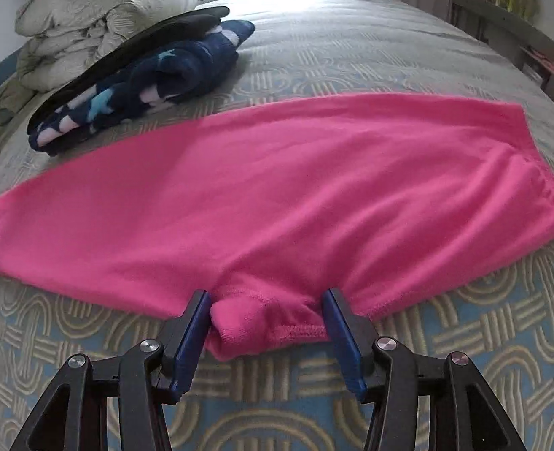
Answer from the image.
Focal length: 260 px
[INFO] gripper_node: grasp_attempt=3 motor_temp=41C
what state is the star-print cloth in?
It's folded up into a bundle.
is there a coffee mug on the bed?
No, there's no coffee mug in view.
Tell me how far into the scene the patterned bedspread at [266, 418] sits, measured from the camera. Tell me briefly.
It's about 8.9 cm away.
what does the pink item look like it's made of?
It looks like soft fabric.
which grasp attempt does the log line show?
The log shows grasp attempt 3.
